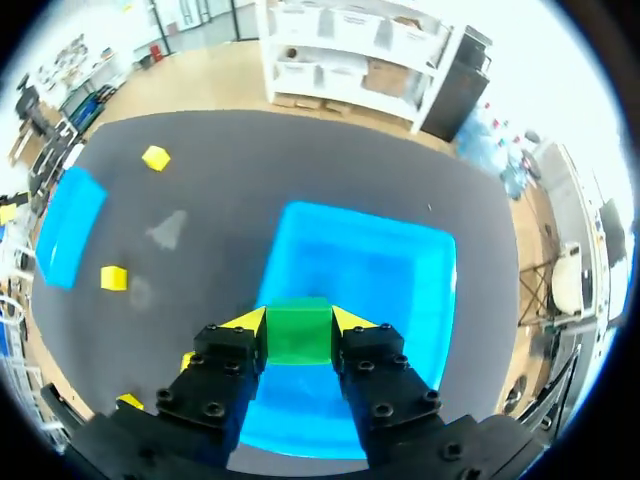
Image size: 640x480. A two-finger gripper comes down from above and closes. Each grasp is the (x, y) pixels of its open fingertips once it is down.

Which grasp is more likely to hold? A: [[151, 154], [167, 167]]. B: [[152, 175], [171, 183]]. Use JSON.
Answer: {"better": "A", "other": "misses"}

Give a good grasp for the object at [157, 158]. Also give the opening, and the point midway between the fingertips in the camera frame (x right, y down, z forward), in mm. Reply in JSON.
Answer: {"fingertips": [[147, 174], [167, 148]], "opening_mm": 58, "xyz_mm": [-261, -127, 285]}

